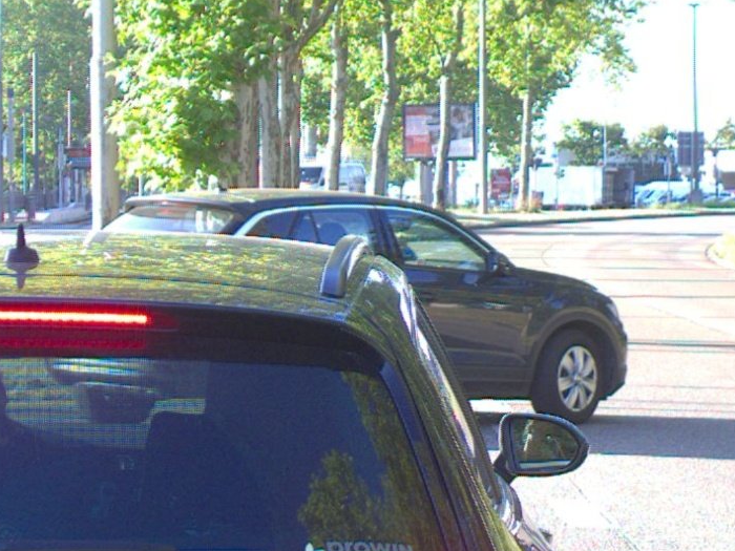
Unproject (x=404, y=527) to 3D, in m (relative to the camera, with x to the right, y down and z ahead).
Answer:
(0.05, 0.34, 4.93)

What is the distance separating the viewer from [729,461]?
69.5 feet

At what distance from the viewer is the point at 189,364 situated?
513cm

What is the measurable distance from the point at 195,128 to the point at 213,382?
3556 cm

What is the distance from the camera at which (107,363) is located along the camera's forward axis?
16.7ft

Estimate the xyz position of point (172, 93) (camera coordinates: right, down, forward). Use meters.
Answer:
(-2.23, -2.07, 41.29)

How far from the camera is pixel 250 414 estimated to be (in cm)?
483

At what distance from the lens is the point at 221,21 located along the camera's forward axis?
40911mm

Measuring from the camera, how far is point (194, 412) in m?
4.80

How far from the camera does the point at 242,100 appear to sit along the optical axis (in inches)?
1605

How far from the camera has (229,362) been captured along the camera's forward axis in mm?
4925

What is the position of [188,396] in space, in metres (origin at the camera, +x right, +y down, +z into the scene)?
(-0.25, 0.17, 5.02)

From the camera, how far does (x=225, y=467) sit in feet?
16.0
